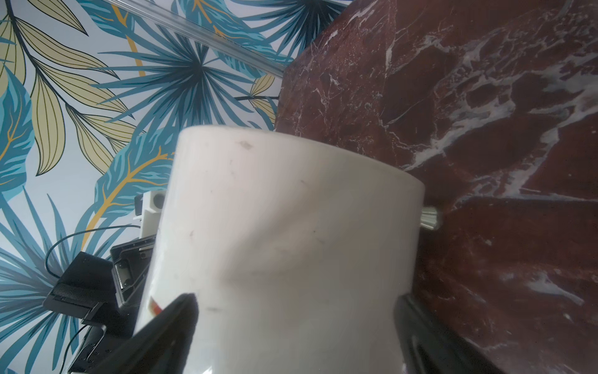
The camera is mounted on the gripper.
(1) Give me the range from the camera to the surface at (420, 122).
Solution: about 10 in
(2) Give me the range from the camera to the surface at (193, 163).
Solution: about 5 in
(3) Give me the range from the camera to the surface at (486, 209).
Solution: about 7 in
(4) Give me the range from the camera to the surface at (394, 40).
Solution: about 12 in
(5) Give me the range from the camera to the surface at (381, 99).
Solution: about 12 in
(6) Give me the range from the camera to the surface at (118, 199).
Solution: about 24 in
